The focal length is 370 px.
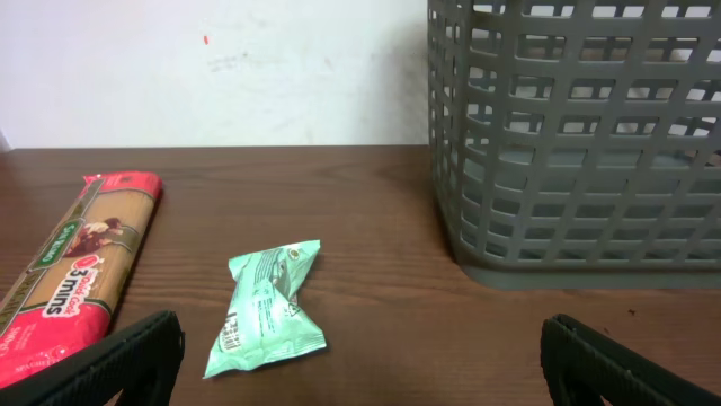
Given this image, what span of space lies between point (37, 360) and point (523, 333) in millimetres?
350

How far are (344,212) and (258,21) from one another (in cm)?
30.5

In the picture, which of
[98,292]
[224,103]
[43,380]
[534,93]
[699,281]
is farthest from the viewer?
[224,103]

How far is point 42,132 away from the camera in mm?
594

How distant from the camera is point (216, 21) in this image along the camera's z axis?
0.515 meters

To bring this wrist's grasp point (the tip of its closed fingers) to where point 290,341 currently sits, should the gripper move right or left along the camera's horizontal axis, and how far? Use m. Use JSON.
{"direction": "left", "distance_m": 0.049}

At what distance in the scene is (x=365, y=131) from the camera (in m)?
0.608

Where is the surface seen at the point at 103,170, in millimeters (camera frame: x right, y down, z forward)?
(-384, -48, 535)

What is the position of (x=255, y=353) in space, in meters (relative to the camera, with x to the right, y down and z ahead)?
(-0.074, 0.103, 0.249)

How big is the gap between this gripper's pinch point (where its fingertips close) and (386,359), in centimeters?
20.0

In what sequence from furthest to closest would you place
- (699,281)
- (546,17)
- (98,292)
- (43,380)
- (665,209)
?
(699,281) → (98,292) → (665,209) → (546,17) → (43,380)

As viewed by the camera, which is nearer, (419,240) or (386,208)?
(419,240)

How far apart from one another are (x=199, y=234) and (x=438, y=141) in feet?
0.913

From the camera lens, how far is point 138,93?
0.563 meters

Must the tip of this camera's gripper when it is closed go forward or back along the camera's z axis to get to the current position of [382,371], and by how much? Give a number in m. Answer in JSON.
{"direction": "forward", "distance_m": 0.171}

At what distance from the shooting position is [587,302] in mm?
324

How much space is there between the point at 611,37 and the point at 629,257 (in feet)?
0.637

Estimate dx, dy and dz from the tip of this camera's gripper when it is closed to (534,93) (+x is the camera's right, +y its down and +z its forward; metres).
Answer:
(0.107, -0.102, 0.129)

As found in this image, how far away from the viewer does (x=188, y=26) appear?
20.35 inches

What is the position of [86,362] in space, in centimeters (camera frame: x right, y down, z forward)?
(-5.0, 2.9, 6.6)

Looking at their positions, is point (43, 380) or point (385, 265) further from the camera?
point (385, 265)

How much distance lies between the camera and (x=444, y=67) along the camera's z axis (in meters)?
0.305

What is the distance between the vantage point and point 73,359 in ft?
0.221

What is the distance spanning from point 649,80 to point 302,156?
0.452 m

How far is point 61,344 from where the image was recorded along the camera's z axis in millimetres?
248

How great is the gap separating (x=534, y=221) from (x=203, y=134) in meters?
0.527

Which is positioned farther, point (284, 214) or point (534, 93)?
point (284, 214)
